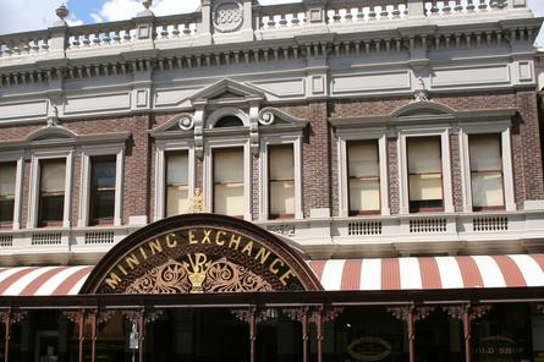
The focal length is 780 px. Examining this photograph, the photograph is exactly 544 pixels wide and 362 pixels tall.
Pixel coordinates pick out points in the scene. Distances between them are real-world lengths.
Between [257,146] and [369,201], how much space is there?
3.49 m

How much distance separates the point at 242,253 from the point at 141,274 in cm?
268

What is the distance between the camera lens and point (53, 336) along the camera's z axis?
2278 centimetres

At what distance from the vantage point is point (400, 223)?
824 inches

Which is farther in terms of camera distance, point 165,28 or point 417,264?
point 165,28

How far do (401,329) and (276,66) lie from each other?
8.13m

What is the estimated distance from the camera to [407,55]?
22077mm

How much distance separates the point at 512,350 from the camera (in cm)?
2009

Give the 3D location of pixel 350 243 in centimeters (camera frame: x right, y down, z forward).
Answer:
(207, 167, 2081)

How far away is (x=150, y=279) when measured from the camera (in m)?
19.5

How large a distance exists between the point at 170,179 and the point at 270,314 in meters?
6.00

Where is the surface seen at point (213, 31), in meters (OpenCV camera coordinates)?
(-1.74, -4.43, 23.26)

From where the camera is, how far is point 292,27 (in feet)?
75.1

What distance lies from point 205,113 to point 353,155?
14.5ft

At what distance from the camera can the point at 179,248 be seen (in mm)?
19511

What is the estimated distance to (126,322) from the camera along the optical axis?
22.2 meters

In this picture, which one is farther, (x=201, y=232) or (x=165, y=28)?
(x=165, y=28)

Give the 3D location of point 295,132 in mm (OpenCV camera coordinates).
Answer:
(644, -1347, 21977)

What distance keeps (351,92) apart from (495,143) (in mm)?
4121

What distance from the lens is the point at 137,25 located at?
2376 cm
